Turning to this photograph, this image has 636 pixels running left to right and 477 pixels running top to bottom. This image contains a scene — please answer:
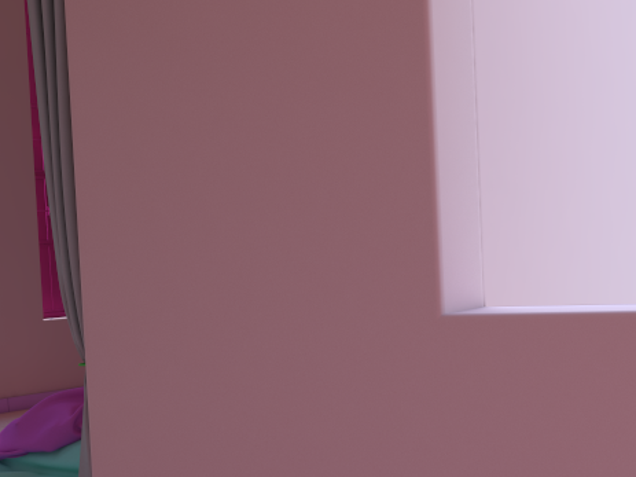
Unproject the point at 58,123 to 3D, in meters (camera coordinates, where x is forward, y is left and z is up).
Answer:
(4.32, 0.92, 0.41)

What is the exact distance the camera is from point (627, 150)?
4583mm

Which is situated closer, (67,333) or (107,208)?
(107,208)

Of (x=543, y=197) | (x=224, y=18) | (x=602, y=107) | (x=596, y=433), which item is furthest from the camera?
(x=602, y=107)

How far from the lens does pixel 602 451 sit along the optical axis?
308cm

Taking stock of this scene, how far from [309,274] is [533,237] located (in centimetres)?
80

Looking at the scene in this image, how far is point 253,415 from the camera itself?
3728 mm

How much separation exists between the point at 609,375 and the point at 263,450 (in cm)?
113

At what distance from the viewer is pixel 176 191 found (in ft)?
12.8

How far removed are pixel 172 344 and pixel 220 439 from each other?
35cm

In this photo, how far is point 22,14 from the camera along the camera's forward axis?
986cm

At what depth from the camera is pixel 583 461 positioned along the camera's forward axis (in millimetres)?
3112

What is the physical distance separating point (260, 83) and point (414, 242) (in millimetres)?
712

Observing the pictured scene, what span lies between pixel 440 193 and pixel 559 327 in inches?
19.5

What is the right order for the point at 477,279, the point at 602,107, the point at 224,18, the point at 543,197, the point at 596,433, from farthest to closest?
1. the point at 602,107
2. the point at 543,197
3. the point at 224,18
4. the point at 477,279
5. the point at 596,433

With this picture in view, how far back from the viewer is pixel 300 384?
362cm

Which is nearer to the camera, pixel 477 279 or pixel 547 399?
pixel 547 399

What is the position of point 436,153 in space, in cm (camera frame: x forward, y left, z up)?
(336, -31, 23)

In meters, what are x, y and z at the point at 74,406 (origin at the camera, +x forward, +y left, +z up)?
(6.46, 1.31, -0.90)

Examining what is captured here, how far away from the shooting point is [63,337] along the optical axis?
10011 millimetres

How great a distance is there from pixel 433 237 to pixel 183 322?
953mm

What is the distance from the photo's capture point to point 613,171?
176 inches

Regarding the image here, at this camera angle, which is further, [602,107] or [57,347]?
[57,347]
